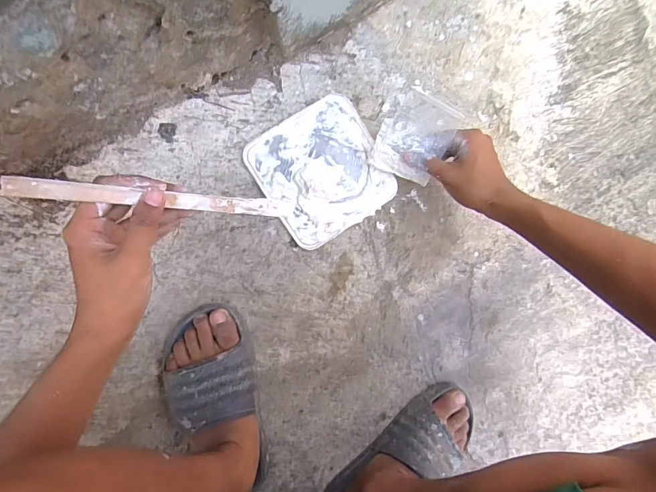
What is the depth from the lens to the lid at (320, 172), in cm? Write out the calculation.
Opposite edges: (289, 117), (354, 225)
Real size across the view ≈ 16.6 cm
Size in pixels = sqrt((354 - 289)^2 + (225 - 117)^2) = 126 px
Focal length ≈ 390 px
Distance from the camera = focal length * real size / size in pixels = 390 * 16.6 / 126 = 51.4 cm
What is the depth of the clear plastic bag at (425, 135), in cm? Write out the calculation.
Opposite edges: (434, 96), (391, 173)
Real size across the view ≈ 10.7 cm
Size in pixels = sqrt((434 - 391)^2 + (173 - 96)^2) = 88 px
Distance from the camera = focal length * real size / size in pixels = 390 * 10.7 / 88 = 47.4 cm
